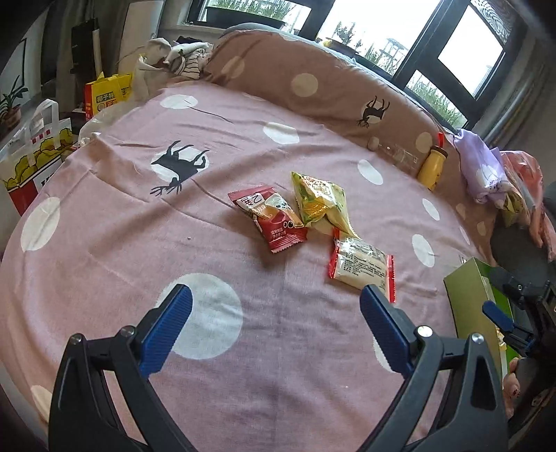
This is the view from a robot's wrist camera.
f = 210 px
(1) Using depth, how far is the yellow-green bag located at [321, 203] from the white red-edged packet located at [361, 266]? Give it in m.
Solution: They're about 0.083 m apart.
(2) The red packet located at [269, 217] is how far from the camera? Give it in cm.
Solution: That's 20.8 cm.
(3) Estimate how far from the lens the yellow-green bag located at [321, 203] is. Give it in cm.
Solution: Its depth is about 23.5 cm.
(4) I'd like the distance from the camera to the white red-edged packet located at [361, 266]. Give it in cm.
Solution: Looks like 22.2 cm.
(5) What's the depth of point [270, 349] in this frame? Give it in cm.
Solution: Roughly 14.8 cm from the viewpoint.
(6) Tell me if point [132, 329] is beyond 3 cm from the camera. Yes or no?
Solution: Yes
